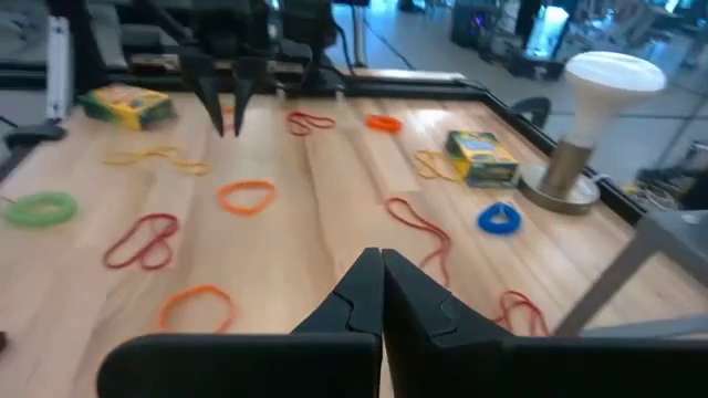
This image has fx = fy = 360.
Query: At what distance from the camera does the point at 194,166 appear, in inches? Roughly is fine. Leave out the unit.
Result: 18
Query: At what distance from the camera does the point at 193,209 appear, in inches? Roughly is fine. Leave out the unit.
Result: 15
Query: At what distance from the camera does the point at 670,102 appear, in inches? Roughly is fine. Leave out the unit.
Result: 149
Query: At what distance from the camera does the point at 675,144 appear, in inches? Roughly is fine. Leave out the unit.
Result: 114
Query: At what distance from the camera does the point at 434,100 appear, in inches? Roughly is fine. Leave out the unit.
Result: 29
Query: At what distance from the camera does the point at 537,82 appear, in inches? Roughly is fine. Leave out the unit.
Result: 147
